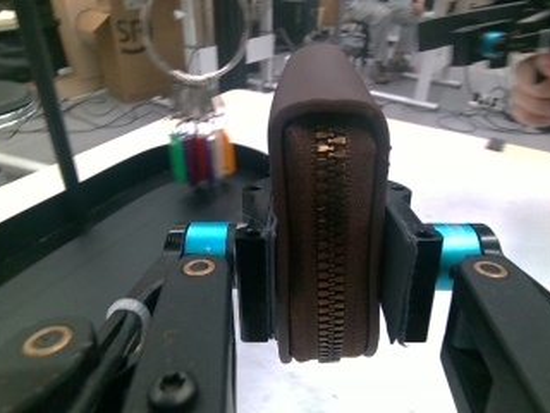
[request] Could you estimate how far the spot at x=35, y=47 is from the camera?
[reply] roughly 236 mm
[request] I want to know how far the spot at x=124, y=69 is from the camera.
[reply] roughly 2370 mm
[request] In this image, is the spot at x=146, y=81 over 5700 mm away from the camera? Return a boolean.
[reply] false
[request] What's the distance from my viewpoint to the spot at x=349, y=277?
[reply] roughly 89 mm
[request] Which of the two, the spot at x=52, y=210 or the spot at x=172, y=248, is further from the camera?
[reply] the spot at x=52, y=210
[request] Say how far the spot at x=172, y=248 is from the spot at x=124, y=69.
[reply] roughly 2606 mm
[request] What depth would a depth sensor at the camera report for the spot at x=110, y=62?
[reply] roughly 2409 mm
